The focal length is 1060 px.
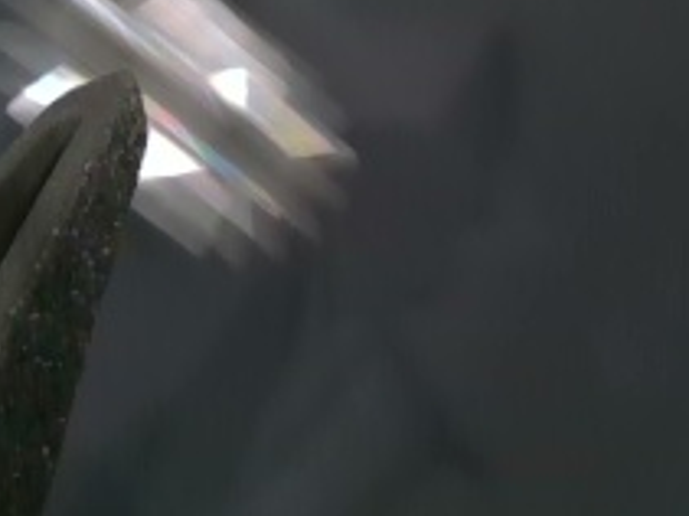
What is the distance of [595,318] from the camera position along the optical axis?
29.9 centimetres

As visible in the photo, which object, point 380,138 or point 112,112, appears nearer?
point 112,112

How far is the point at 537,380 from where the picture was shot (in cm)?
30.2

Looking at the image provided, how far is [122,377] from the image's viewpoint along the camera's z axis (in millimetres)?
282

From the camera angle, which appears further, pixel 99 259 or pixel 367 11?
pixel 367 11

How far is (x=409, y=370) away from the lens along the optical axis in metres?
0.29

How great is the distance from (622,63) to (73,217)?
0.668 feet

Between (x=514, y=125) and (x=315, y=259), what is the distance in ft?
0.21

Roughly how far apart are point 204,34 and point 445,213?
81mm

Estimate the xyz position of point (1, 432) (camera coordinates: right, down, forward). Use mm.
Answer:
(-27, 14, 91)

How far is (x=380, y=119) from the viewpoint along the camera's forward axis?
0.27 metres

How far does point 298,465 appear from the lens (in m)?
0.30

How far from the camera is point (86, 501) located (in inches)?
11.49

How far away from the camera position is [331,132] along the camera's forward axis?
0.27 meters

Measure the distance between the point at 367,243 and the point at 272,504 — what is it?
3.09 inches

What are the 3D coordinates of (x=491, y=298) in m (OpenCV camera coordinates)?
(0.041, 0.011, 0.291)

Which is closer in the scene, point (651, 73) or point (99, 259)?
point (99, 259)

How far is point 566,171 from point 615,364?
0.06m

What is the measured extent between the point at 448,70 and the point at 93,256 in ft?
0.56

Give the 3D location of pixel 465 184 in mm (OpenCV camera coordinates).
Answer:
(32, -20, 279)

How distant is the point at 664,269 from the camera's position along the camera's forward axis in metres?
0.30
